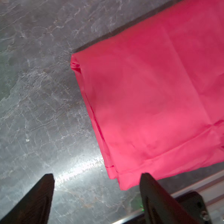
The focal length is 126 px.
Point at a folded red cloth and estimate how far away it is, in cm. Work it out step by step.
Position in the image: (170, 97)
Opposite edges: (165, 9), (218, 162)
Size in pixels = √((218 - 165)² + (162 - 9)²) = 162 px
Real size ≈ 23.3 cm
Depth = focal length · real size / size in pixels = 126 · 23.3 / 162 = 18.1 cm
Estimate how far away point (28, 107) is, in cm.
21.2
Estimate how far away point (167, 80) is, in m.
0.173
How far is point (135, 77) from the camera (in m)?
0.172
